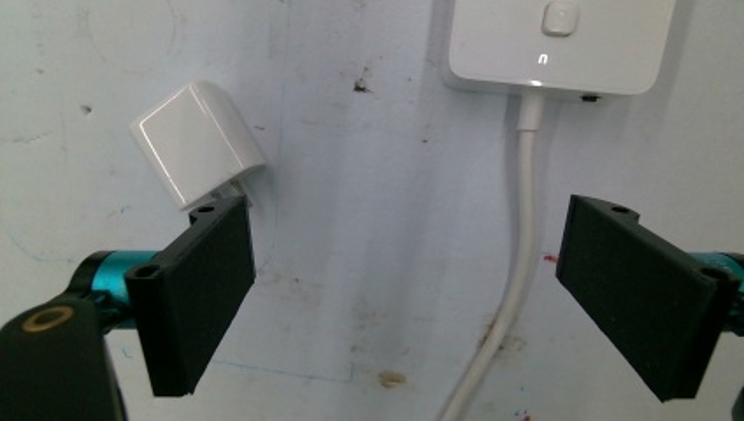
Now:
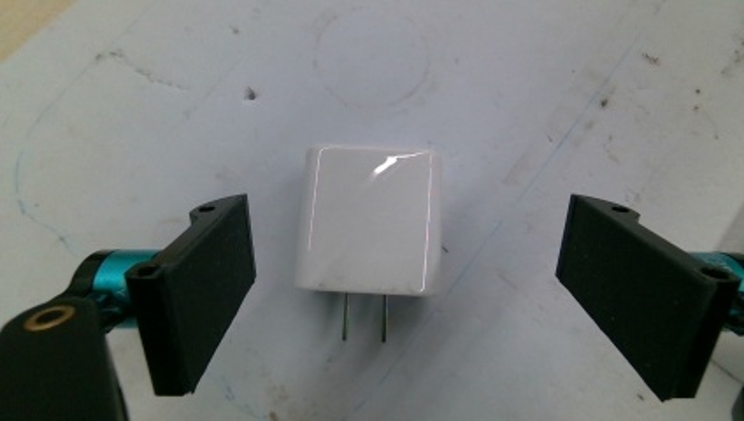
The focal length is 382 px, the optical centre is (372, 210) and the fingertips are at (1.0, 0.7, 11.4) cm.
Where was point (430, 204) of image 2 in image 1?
[214, 116]
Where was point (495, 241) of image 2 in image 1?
[287, 101]
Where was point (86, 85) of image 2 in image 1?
out of view
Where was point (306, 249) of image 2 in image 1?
[173, 189]
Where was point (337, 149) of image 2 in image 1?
[151, 116]
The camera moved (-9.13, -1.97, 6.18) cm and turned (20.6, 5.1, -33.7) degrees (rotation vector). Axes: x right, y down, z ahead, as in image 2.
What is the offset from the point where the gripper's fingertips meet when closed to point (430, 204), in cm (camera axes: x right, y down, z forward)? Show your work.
Same point in image 1: (214, 116)
Lens distortion: small
Corrected for the turn = (214, 116) rotated by (-20.6, -5.1, 33.7) degrees = (225, 168)
Disparity in x = 225 - 430 = -205 px
Pixels from centre = 225 - 372 = -147 px
Depth = (focal length * move right - pixels from centre * move ahead) / disparity = (382 * (-9.13) - (-147) * 6.18) / (-205) = (-3487.66 - (-908.46)) / (-205) = -2579.2 / (-205) = 12.6 cm
Right of the camera = (x - centre x) * depth / focal length = (430 - 372) * 12.6 / 382 = 1.9 cm
Down from the camera = (y - centre y) * depth / focal length = (204 - 210) * 12.6 / 382 = -0.2 cm
From the fingertips = (right, down, depth) - fingertips = (1.9, -0.2, 12.6) - (1.0, 0.7, 11.4) = (0.9, -0.9, 1.2) cm
Would closing now pinch that exact spot? maybe
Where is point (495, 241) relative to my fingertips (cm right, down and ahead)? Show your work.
Same point in image 1: (287, 101)
Lens distortion: small
Corrected for the turn = (287, 101) rotated by (-20.6, -5.1, 33.7) degrees = (292, 196)
Disparity in x = 292 - 495 = -203 px
Pixels from centre = 292 - 372 = -80 px
Depth = (focal length * move right - pixels from centre * move ahead) / disparity = (382 * (-9.13) - (-80) * 6.18) / (-203) = (-3487.66 - (-494.4)) / (-203) = -2993.26 / (-203) = 14.7 cm
Right of the camera = (x - centre x) * depth / focal length = (495 - 372) * 14.7 / 382 = 4.7 cm
Down from the camera = (y - centre y) * depth / focal length = (241 - 210) * 14.7 / 382 = 1.2 cm
From the fingertips = (right, down, depth) - fingertips = (4.7, 1.2, 14.7) - (1.0, 0.7, 11.4) = (3.7, 0.5, 3.3) cm
Would closing now pinch that exact spot? no
